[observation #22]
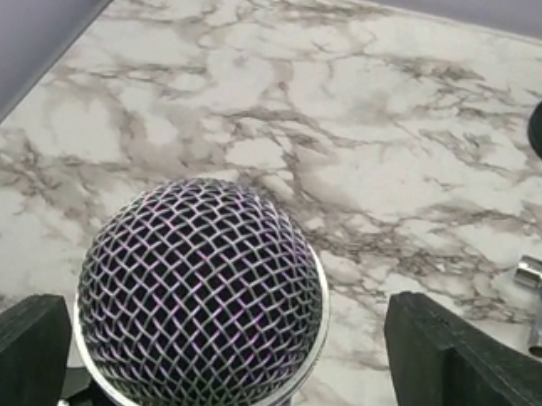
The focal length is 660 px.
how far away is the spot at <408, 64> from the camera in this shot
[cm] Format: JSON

{"estimate_cm": 69.8}

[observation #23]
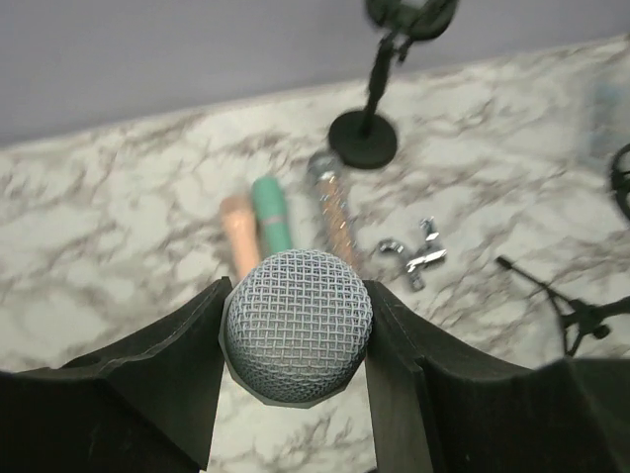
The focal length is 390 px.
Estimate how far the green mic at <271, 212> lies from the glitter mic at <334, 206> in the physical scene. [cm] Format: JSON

{"estimate_cm": 8.5}

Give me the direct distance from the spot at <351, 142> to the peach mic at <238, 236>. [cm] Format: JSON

{"estimate_cm": 22.7}

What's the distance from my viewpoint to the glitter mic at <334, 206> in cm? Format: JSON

{"estimate_cm": 52.4}

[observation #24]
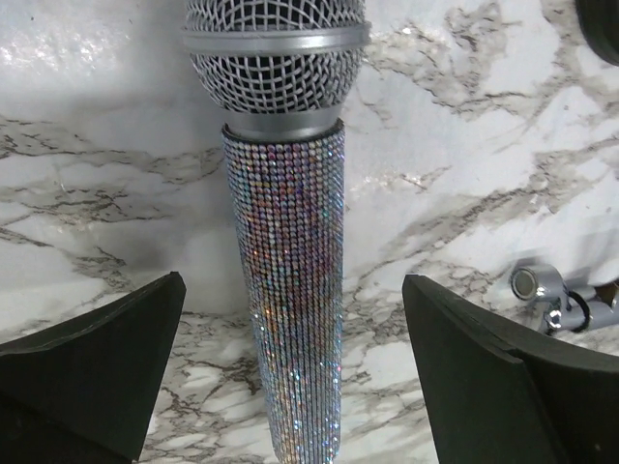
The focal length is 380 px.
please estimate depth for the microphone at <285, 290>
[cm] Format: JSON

{"estimate_cm": 13.2}

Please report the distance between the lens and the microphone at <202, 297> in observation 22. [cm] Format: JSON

{"estimate_cm": 12.1}

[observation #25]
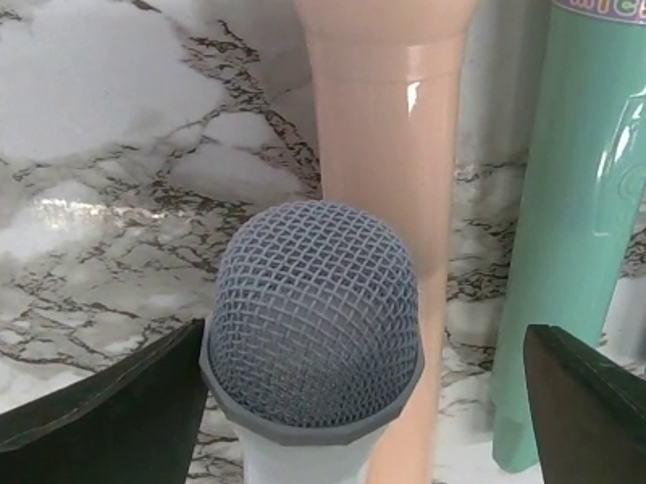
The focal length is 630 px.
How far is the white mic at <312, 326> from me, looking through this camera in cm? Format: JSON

{"estimate_cm": 12.2}

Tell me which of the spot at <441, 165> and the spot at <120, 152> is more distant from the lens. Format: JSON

{"estimate": "spot at <120, 152>"}

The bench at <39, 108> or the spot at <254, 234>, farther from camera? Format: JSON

{"estimate": "bench at <39, 108>"}

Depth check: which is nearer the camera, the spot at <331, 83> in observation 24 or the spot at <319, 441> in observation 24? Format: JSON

{"estimate": "spot at <331, 83> in observation 24"}

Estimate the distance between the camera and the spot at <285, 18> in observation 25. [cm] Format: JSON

{"estimate_cm": 16.3}

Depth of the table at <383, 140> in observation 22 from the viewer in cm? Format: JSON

{"estimate_cm": 63.5}

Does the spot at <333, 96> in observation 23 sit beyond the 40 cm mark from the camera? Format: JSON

{"estimate": true}

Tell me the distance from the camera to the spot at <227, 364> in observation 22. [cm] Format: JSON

{"estimate_cm": 12.1}

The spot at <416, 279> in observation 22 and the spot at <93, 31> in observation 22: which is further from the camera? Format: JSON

{"estimate": "spot at <93, 31> in observation 22"}

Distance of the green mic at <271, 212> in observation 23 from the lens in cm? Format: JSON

{"estimate_cm": 51.4}

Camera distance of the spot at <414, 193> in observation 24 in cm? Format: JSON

{"estimate_cm": 18.0}

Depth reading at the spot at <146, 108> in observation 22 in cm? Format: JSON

{"estimate_cm": 67.8}

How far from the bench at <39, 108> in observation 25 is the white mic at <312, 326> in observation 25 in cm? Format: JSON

{"estimate_cm": 9.6}

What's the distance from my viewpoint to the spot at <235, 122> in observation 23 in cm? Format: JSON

{"estimate_cm": 61.6}

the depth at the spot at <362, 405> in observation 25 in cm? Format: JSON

{"estimate_cm": 12.5}

